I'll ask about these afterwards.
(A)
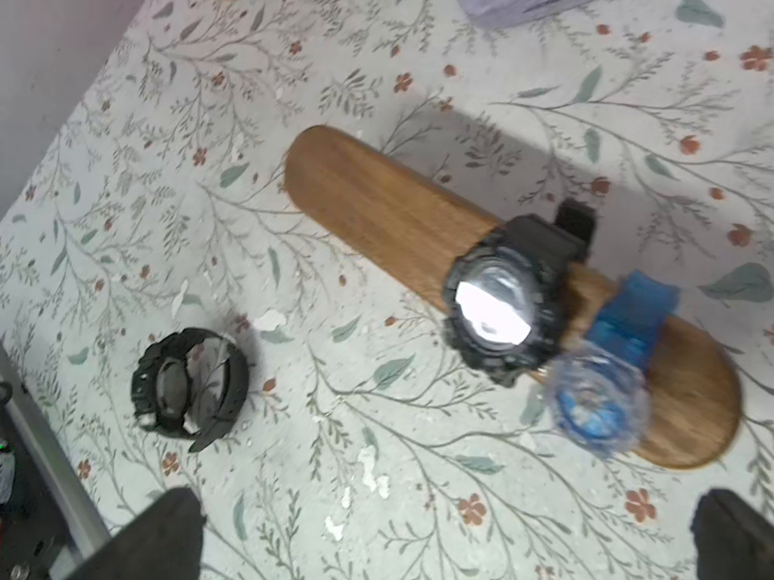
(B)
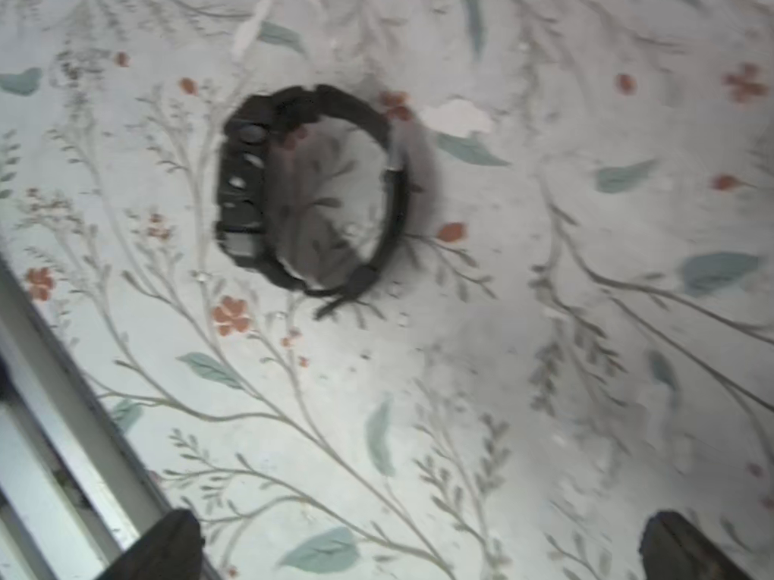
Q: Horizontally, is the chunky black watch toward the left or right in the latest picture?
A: left
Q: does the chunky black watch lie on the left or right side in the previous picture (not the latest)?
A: right
